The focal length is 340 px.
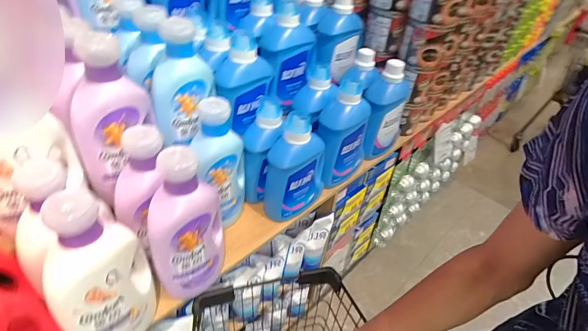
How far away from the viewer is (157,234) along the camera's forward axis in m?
0.566

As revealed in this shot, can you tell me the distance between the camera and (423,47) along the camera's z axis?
3.430 ft

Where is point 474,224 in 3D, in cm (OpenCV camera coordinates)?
(98.6, 32.3, 187.0)

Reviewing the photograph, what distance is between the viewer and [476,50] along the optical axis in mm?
1418

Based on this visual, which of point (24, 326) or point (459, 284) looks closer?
point (459, 284)

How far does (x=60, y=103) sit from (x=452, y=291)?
64.4 centimetres

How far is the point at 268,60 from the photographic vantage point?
861mm

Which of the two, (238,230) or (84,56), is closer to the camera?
(84,56)

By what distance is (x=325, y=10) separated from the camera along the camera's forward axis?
1.078m

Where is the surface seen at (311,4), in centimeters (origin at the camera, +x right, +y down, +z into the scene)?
(5.3, -50.3, 107.0)

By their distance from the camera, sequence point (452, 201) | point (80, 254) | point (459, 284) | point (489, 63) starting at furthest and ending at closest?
point (452, 201)
point (489, 63)
point (80, 254)
point (459, 284)

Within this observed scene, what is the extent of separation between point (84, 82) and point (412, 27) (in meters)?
0.912

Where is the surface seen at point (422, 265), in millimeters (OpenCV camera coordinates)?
(649, 506, 1726)

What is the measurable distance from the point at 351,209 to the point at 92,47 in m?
0.844

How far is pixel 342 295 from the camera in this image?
0.745 metres

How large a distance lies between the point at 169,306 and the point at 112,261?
230 mm

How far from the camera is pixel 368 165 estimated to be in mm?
1090

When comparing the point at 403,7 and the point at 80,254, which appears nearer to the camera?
the point at 80,254

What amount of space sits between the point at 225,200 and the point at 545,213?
598 millimetres

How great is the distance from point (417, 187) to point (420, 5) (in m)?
0.758

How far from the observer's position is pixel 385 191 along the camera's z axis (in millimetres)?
1325

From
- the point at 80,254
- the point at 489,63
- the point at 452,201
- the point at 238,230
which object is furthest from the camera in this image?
the point at 452,201

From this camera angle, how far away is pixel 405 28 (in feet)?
3.593
